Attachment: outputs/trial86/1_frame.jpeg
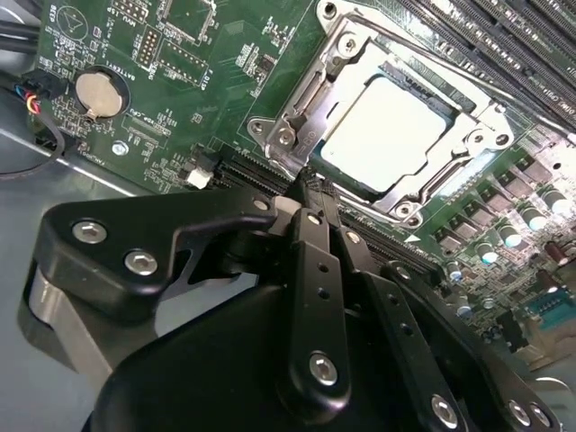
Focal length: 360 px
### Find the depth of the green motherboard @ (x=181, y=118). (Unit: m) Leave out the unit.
0.163

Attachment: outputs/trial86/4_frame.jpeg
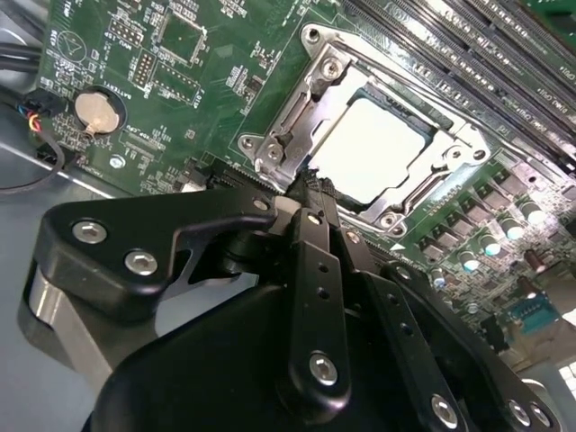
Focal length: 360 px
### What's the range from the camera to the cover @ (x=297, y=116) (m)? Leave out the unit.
0.156

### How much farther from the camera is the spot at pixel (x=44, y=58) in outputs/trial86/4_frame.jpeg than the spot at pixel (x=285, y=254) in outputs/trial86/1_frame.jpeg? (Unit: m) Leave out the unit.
0.051

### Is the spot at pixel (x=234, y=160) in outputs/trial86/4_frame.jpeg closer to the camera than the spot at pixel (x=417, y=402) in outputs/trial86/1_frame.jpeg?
No

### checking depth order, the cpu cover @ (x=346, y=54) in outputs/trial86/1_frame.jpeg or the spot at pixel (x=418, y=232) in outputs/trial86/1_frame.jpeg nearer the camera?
cpu cover @ (x=346, y=54) in outputs/trial86/1_frame.jpeg

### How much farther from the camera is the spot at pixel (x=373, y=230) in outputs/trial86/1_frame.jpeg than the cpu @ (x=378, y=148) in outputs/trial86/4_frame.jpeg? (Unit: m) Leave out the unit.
0.032

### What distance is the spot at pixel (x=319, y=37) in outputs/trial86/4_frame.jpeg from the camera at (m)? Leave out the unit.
0.141

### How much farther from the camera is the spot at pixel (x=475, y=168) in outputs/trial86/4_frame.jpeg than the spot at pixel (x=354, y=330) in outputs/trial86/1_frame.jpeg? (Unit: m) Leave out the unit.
0.084

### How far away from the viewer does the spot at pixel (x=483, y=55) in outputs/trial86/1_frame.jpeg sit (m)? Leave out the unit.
0.137

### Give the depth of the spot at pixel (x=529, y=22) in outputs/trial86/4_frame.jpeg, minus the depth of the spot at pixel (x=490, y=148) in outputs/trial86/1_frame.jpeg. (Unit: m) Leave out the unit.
-0.028

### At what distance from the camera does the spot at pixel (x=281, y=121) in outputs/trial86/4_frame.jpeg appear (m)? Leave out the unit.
0.159

